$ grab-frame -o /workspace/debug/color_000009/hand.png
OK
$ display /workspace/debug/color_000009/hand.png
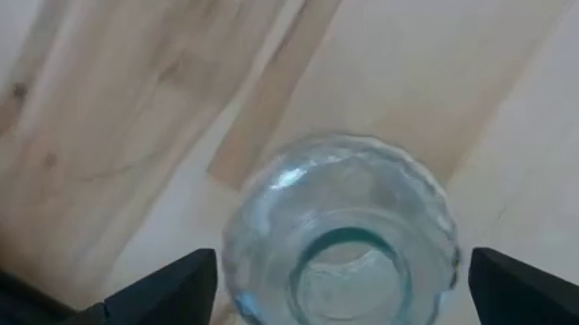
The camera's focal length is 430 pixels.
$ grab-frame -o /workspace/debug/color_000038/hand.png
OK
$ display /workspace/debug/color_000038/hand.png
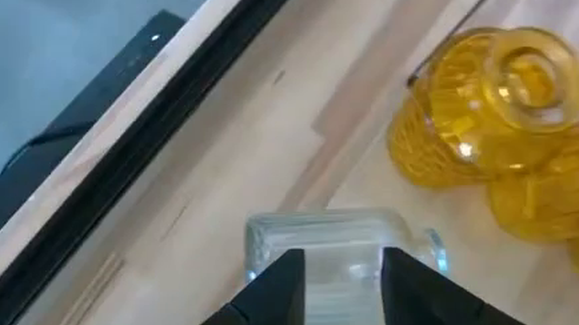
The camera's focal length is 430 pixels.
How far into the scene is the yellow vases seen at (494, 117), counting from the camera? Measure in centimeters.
17.2 cm
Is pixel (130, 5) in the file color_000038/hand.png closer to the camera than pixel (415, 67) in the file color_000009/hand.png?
no
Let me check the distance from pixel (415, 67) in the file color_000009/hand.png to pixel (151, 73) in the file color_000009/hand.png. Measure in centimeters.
10.4 cm
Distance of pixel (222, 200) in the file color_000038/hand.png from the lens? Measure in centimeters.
28.8 cm
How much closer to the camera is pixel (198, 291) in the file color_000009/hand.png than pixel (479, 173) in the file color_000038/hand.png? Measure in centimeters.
10.4 cm
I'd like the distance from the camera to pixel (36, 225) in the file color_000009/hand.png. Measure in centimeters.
18.7 cm
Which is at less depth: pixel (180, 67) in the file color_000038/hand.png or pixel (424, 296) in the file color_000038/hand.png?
pixel (424, 296) in the file color_000038/hand.png
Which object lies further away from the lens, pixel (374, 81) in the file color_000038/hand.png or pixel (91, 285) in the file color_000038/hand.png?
pixel (374, 81) in the file color_000038/hand.png
